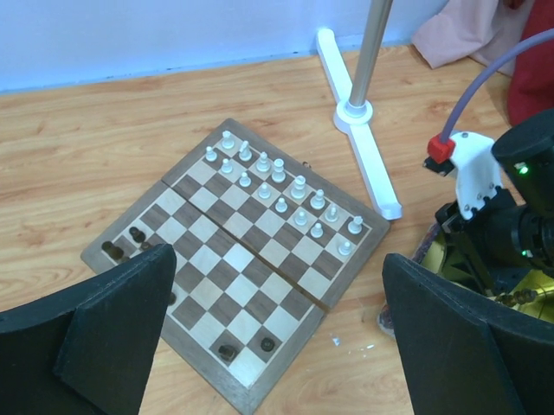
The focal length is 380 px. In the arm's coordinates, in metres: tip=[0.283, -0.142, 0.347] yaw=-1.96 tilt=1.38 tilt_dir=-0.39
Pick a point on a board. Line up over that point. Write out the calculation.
Board: pixel (266, 276)
Where the gripper would land: (277, 359)
Gap right in the picture: about -0.017 m
Gap up in the picture: about 0.096 m
Picture right, in the arm's axes = (cos(yaw), sin(yaw)) = (cos(-1.96), sin(-1.96)) = (-0.379, -0.925)
Picture up, in the arm's axes = (-sin(yaw), cos(yaw)) = (0.925, -0.379)
Move = gap right * picture right + gap up * picture up = -0.017 * (-0.379, -0.925) + 0.096 * (0.925, -0.379) = (0.095, -0.021) m
Goal = tip + move = (0.283, -0.142) + (0.095, -0.021) = (0.378, -0.163) m
Length of the move = sqrt(0.095^2 + (-0.021)^2) = 0.097 m
Lined up before the move (within 0.02 m)? 0.097 >= 0.02, so no
